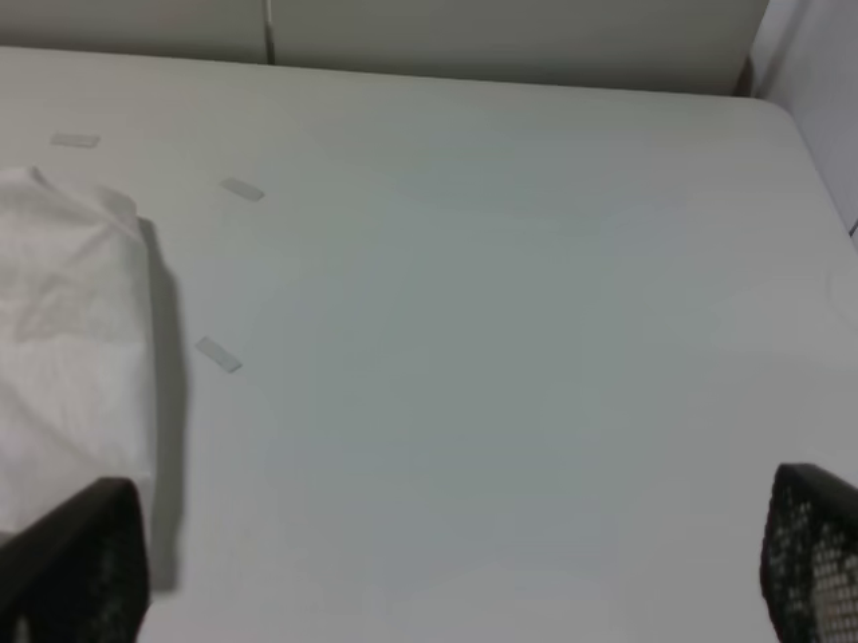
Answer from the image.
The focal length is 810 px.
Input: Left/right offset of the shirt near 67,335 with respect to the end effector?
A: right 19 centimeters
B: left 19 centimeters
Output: B
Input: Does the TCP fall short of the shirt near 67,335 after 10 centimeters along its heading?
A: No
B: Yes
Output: B
